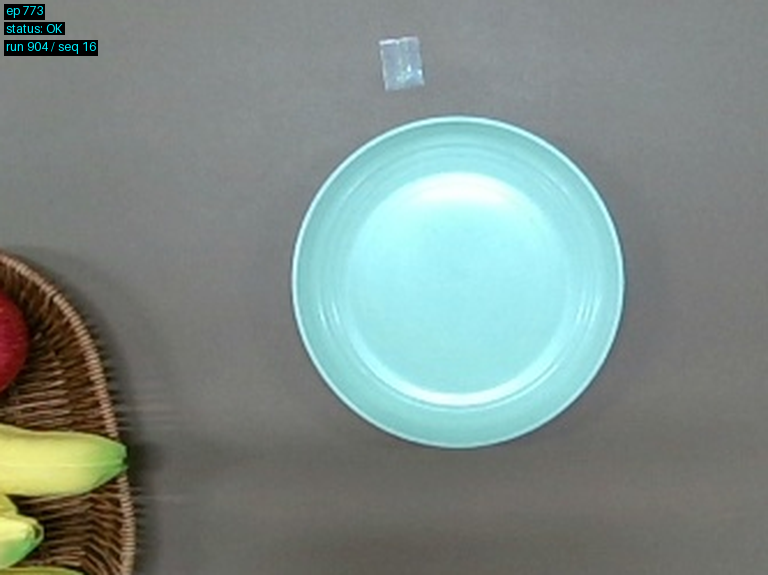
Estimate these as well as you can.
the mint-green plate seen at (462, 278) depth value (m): 0.553
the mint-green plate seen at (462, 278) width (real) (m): 0.199
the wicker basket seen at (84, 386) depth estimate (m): 0.540
